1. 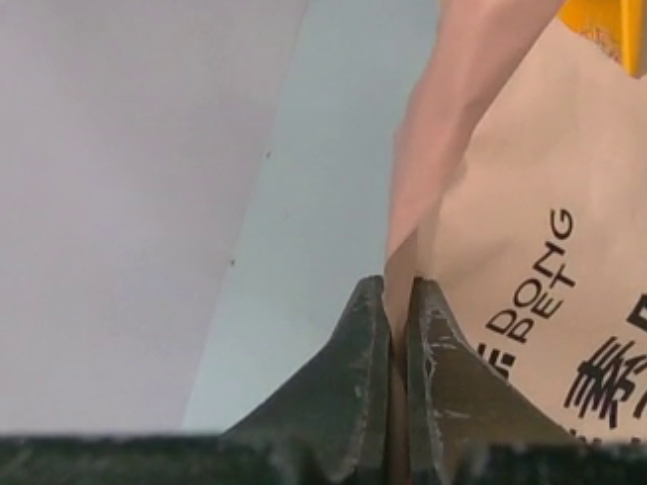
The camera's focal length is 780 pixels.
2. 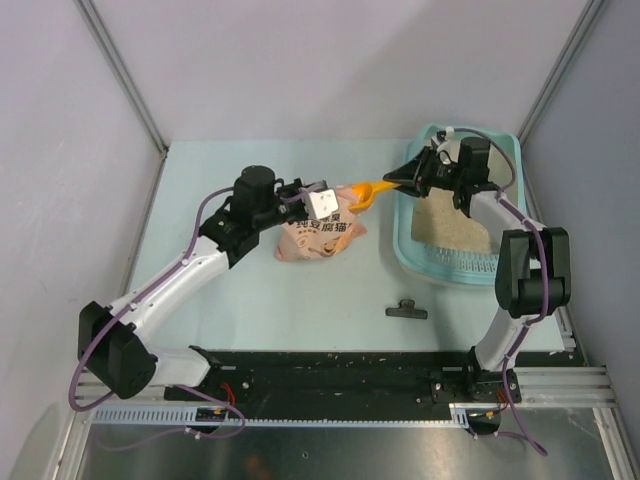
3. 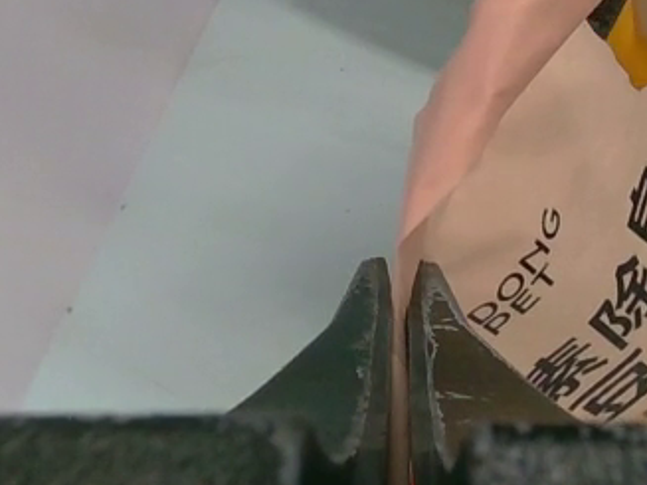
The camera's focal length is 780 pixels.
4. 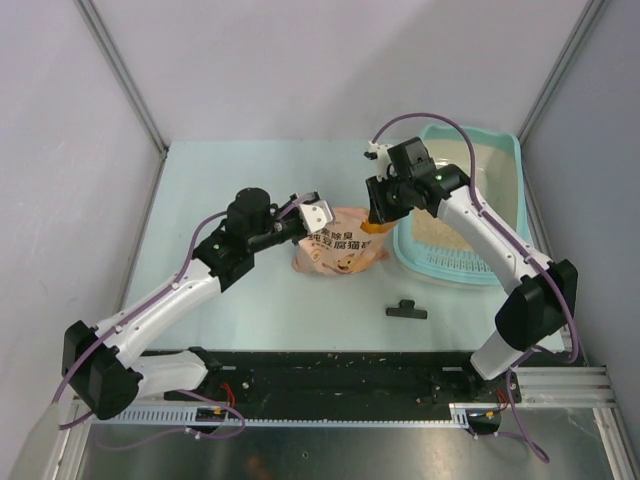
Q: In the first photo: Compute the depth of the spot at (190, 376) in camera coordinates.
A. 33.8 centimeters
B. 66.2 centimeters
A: B
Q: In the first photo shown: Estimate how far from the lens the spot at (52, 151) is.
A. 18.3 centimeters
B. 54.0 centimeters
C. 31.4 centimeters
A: B
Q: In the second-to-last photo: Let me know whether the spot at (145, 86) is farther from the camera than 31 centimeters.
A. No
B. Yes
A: B
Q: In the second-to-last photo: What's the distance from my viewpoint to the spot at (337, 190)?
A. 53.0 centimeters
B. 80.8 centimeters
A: A
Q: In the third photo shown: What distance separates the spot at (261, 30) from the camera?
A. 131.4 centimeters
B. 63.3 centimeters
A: B
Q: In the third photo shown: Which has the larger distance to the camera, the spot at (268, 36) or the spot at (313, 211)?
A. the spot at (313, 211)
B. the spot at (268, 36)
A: B
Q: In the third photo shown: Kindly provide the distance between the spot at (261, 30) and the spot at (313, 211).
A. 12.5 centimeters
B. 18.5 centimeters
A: B
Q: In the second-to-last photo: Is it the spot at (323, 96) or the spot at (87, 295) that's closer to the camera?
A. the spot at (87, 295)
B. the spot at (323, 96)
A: B
